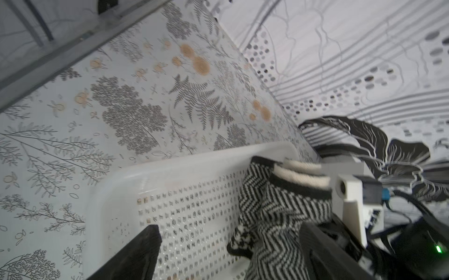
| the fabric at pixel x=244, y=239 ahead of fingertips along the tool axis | 11.8 cm. |
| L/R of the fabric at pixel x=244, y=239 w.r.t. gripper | Right. |
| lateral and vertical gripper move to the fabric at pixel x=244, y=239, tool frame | Right: 3.1 cm; down: 19.2 cm. |
